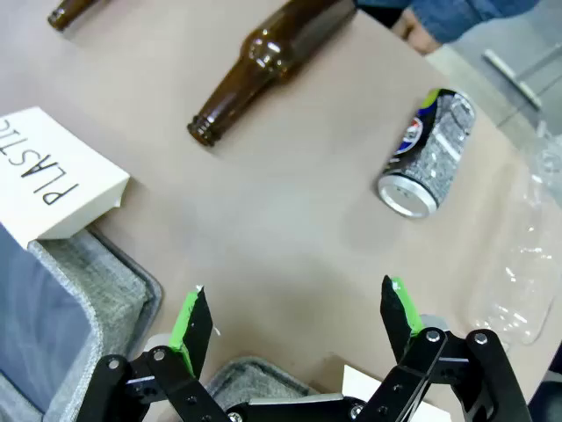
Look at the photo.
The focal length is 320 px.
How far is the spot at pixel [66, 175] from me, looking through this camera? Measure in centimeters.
18.0 centimeters
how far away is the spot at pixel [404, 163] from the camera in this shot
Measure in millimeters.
234 millimeters
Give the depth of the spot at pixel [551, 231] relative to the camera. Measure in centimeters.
29.2 centimeters
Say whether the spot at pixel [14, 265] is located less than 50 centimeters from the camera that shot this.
Yes
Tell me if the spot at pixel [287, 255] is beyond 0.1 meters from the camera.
Yes
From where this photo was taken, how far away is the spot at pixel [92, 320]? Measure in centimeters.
13.7 centimeters
